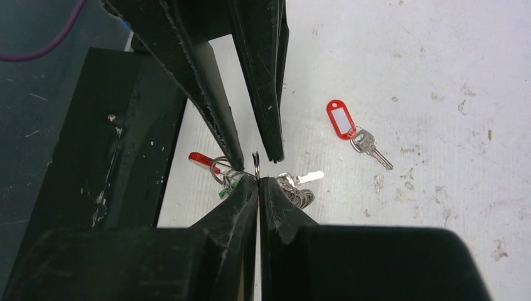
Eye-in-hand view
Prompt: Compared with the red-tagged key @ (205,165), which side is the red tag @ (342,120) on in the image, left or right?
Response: right

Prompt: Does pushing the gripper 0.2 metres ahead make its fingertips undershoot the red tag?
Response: no

